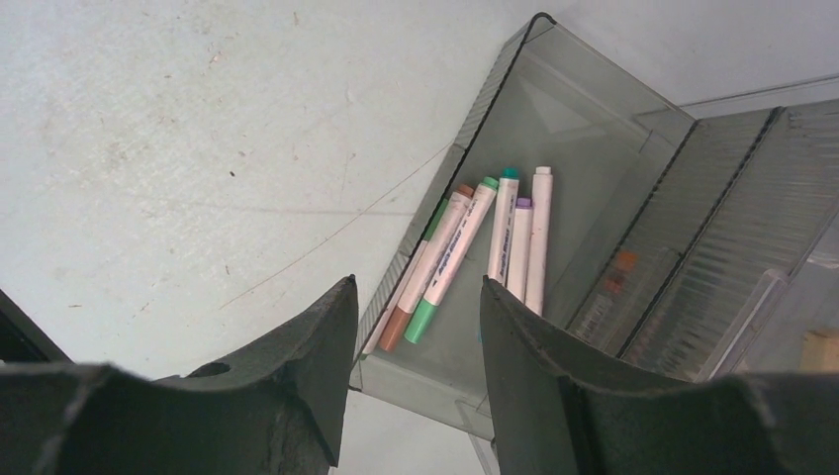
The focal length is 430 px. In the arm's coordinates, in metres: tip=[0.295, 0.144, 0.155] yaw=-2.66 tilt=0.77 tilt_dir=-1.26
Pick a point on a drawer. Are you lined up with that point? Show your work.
Drawer: at (566, 116)
Going straight down, the gripper lands at: (386, 233)
Gap right in the picture ~ 0.126 m
Gap up in the picture ~ 0.080 m
Picture right, in the arm's axes = (cos(yaw), sin(yaw)) = (cos(-2.66), sin(-2.66)) = (-0.886, -0.463)
Picture up, in the arm's axes = (-sin(yaw), cos(yaw)) = (0.463, -0.886)
Move = gap right * picture right + gap up * picture up = 0.126 * (-0.886, -0.463) + 0.080 * (0.463, -0.886) = (-0.075, -0.129) m
Target = tip + move = (0.295, 0.144) + (-0.075, -0.129) = (0.220, 0.015) m
Length of the move = sqrt((-0.075)**2 + (-0.129)**2) = 0.149 m
Lined up (within 0.02 m)? 0.149 >= 0.02, so no
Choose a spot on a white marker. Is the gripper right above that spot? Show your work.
White marker: at (543, 178)
Going straight down, the gripper lands at: (386, 233)
Gap right in the picture ~ 0.104 m
Gap up in the picture ~ 0.037 m
Picture right, in the arm's axes = (cos(yaw), sin(yaw)) = (cos(-2.66), sin(-2.66)) = (-0.886, -0.463)
Picture up, in the arm's axes = (-sin(yaw), cos(yaw)) = (0.463, -0.886)
Move = gap right * picture right + gap up * picture up = 0.104 * (-0.886, -0.463) + 0.037 * (0.463, -0.886) = (-0.075, -0.081) m
Target = tip + move = (0.295, 0.144) + (-0.075, -0.081) = (0.220, 0.063) m
Length of the move = sqrt((-0.075)**2 + (-0.081)**2) = 0.110 m
Lined up (within 0.02 m)? 0.110 >= 0.02, so no
